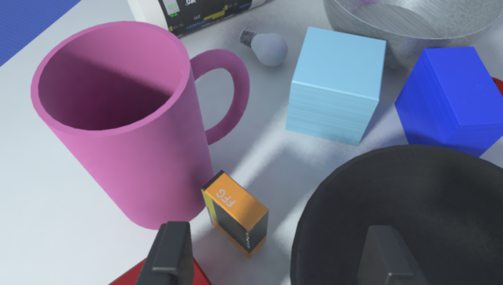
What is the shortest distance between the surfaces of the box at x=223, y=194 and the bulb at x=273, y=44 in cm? 12.6 cm
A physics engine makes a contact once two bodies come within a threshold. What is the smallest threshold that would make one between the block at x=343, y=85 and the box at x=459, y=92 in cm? 2.3 cm
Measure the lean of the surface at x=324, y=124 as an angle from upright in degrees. 0°
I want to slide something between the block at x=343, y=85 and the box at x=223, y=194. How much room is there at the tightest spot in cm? 7.5 cm
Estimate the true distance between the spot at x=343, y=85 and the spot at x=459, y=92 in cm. 6.8 cm
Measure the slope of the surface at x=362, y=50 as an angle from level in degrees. 0°
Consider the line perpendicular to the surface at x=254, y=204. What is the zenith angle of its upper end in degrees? 0°
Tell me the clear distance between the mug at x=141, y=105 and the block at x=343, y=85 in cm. 2.7 cm
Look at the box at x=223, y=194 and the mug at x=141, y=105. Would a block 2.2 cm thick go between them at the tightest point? no
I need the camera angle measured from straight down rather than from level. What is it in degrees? 32°
